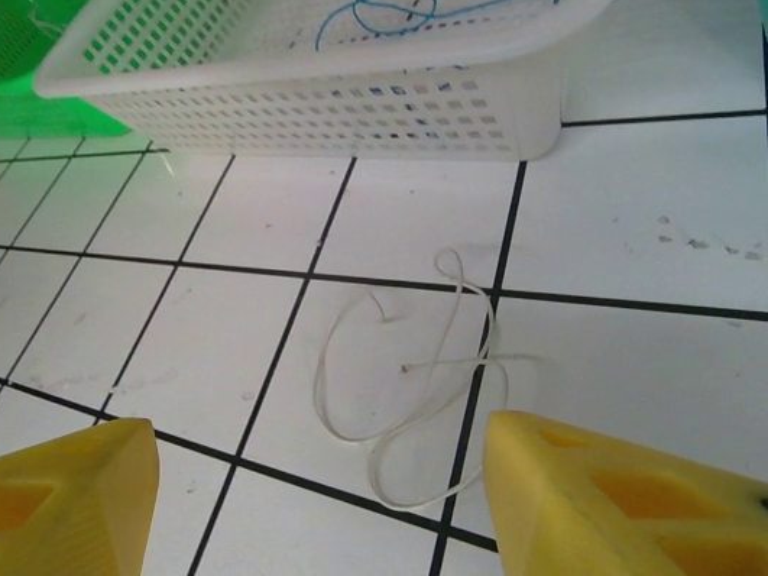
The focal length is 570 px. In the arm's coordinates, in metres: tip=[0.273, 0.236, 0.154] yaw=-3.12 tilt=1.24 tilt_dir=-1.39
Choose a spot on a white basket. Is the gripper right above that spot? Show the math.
White basket: pixel (320, 99)
Where the gripper would land: below the image
Offset right in the image ≈ -0.024 m
Offset up in the image ≈ 0.195 m
Image right, in the arm's axes = (cos(yaw), sin(yaw)) = (cos(-3.12), sin(-3.12)) = (-1.000, -0.022)
Image up, in the arm's axes = (-sin(yaw), cos(yaw)) = (0.022, -1.000)
Move = offset right × image right + offset up × image up = -0.024 × (-1.000, -0.022) + 0.195 × (0.022, -1.000) = (0.028, -0.194) m
Target = tip + move = (0.273, 0.236) + (0.028, -0.194) = (0.301, 0.042) m
Distance to move = √(0.028² + (-0.194)²) = 0.196 m
Lined up (within 0.02 m)? 0.196 ≥ 0.02, so no
